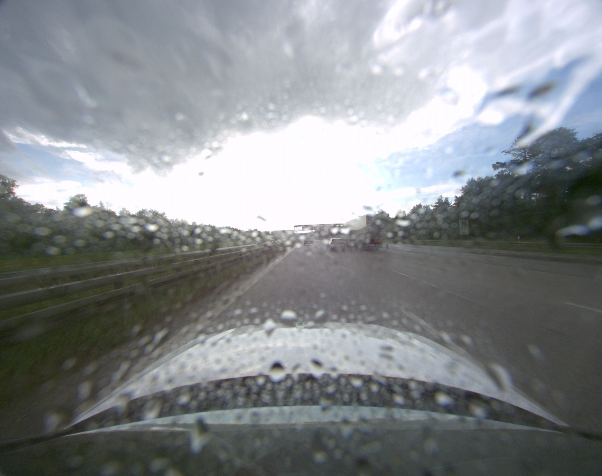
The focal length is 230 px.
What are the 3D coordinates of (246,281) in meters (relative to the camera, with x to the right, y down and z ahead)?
(-2.12, 1.58, 8.04)

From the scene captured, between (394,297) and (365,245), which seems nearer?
(394,297)

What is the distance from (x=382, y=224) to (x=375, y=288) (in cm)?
1779

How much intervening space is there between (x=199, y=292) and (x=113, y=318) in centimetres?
244

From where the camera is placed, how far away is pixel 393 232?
2356cm

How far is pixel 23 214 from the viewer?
39619 mm

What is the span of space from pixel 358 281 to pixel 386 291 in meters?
1.65

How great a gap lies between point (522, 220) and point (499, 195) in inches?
288

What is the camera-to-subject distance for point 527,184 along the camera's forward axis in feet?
122

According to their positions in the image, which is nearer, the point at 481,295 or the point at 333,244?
the point at 481,295

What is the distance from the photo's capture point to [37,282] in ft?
14.1

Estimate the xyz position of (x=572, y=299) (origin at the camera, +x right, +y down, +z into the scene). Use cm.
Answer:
(608, 141, 512)

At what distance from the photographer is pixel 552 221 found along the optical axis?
32.7 metres

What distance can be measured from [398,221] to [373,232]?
109 inches

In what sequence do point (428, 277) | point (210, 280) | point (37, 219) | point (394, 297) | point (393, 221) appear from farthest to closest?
point (37, 219) → point (393, 221) → point (428, 277) → point (210, 280) → point (394, 297)

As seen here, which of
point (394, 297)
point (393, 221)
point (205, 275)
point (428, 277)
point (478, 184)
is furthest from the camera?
point (478, 184)

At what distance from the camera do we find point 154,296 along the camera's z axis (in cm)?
493

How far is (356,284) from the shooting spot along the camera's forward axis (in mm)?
7387

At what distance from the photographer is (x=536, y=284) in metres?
7.05

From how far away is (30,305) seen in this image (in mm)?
2818

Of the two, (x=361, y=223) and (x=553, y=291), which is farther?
(x=361, y=223)

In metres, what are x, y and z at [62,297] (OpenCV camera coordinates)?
(-3.54, 0.88, 3.27)

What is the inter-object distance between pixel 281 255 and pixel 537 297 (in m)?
17.2
